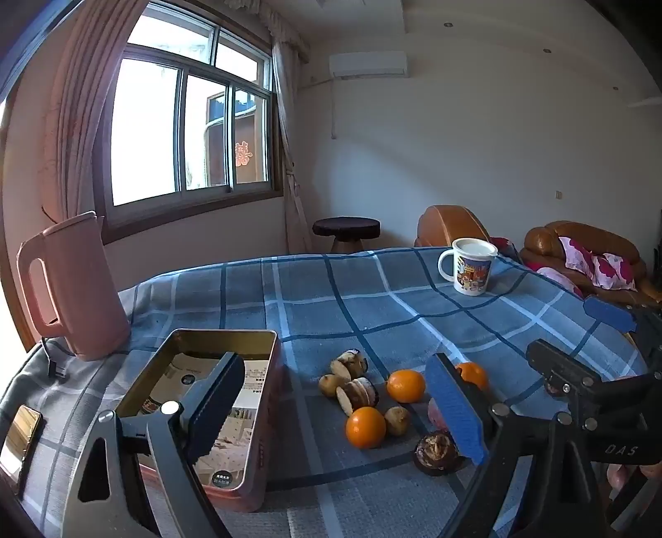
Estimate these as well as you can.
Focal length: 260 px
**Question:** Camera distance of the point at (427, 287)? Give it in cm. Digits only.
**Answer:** 50

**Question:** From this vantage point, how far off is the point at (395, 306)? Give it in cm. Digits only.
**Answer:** 43

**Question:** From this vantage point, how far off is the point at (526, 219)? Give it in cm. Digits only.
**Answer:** 204

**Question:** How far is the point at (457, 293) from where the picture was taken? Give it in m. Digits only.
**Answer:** 0.48

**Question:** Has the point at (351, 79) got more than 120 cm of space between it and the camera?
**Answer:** yes

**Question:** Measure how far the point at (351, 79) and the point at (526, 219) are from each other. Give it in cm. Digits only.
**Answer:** 234

